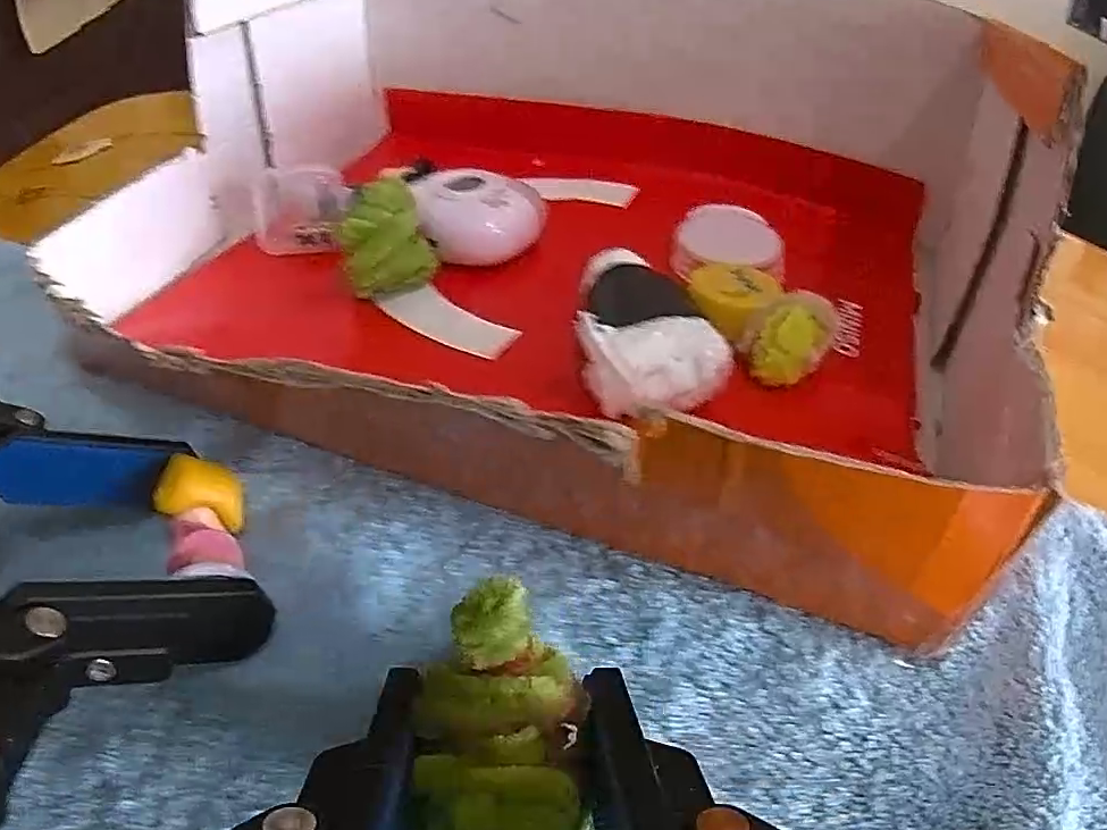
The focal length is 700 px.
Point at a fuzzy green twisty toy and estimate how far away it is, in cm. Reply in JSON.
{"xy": [501, 815], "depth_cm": 8.9}
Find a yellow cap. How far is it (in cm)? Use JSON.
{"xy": [192, 481], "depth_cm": 15.0}
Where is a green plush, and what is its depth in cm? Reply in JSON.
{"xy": [387, 251], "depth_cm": 20.2}
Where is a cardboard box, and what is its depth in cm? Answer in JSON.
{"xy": [916, 128], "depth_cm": 20.7}
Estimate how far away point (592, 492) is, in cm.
13.8
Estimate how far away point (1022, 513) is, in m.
0.094
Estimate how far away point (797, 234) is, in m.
0.242
